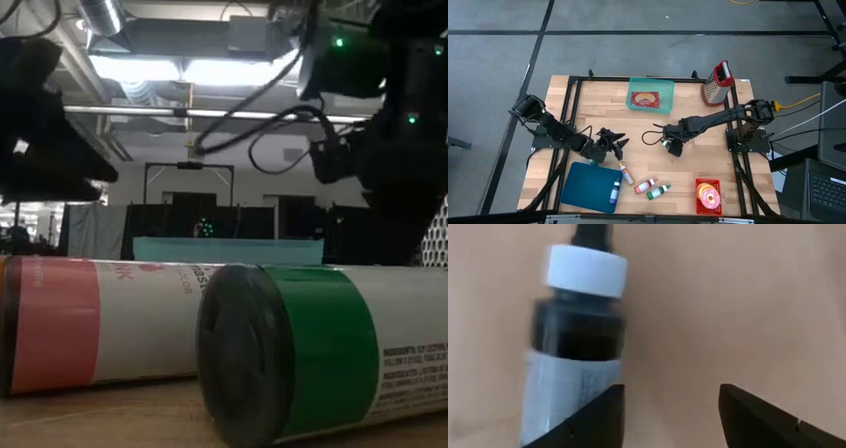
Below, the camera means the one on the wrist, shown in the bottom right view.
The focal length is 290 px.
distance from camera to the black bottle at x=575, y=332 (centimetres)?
Around 9.2 centimetres.
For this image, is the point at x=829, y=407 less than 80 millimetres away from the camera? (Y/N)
N
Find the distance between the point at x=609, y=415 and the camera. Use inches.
Depth: 3.1 inches.
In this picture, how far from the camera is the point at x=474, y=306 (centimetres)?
Somewhere near 12.5 centimetres.
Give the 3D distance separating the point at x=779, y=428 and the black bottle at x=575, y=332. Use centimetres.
They're about 6.4 centimetres apart.
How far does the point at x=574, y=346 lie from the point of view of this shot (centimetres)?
About 9.2 centimetres.
